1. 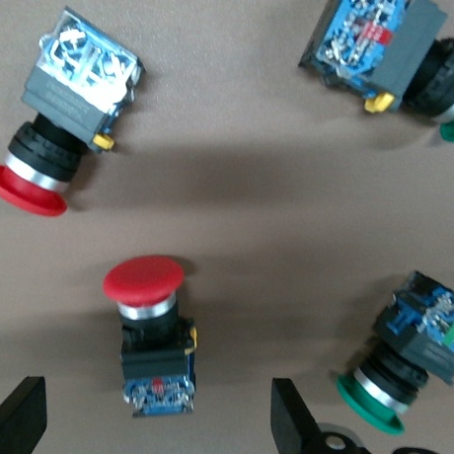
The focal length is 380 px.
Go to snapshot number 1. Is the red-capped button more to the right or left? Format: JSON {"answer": "left"}
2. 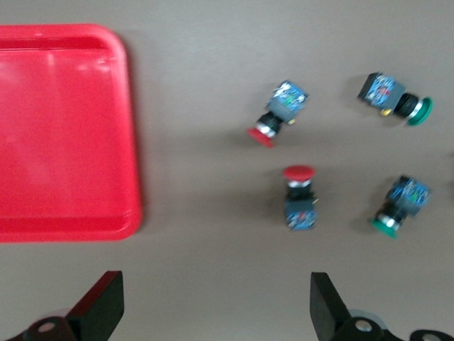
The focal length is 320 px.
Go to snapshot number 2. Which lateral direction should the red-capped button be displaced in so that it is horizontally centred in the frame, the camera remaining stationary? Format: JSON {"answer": "left"}
